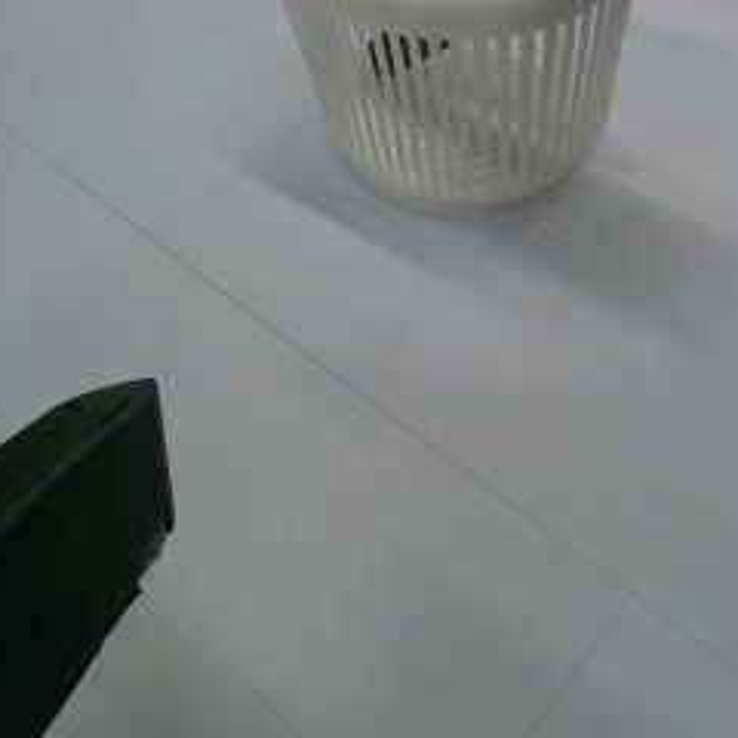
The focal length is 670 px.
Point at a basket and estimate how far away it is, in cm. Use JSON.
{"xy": [462, 93], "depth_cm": 22.6}
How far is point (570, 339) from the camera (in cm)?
24.3
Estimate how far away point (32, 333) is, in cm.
27.6
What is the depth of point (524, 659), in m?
0.191
